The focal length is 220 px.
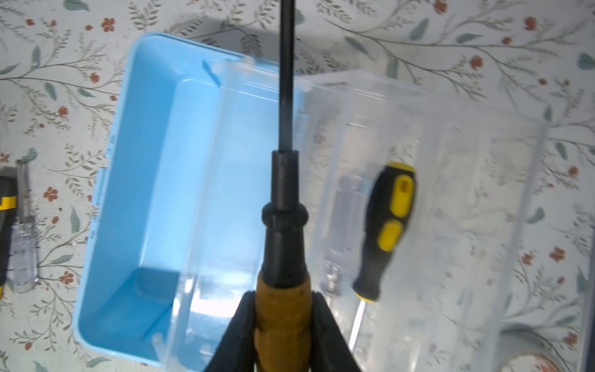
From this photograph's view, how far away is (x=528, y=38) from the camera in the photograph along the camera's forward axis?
0.270 metres

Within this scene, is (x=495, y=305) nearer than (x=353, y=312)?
No

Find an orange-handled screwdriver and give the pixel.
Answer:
(283, 225)

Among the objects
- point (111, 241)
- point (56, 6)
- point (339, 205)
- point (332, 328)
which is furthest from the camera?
point (56, 6)

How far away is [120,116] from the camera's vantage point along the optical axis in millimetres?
180

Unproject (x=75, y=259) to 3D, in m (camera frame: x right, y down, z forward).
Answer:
(-0.268, 0.083, 0.253)

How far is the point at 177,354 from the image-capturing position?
0.595 ft

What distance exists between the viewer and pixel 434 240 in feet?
0.903

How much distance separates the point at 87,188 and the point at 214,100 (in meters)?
0.182

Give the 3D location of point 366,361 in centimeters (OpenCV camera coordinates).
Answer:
(8.2, 19.7, 27.7)

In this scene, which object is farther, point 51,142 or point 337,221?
point 51,142

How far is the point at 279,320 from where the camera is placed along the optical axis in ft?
0.240

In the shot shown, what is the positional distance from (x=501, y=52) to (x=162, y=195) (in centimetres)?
42.9

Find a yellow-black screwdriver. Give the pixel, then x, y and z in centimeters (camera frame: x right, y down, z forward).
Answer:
[386, 225], at (5.3, 2.2, 13.6)

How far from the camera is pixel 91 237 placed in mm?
186

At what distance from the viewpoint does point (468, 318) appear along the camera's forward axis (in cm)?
28.1

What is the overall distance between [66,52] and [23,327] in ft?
1.038

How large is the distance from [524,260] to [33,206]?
59.1 cm

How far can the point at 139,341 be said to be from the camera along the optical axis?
0.205 meters
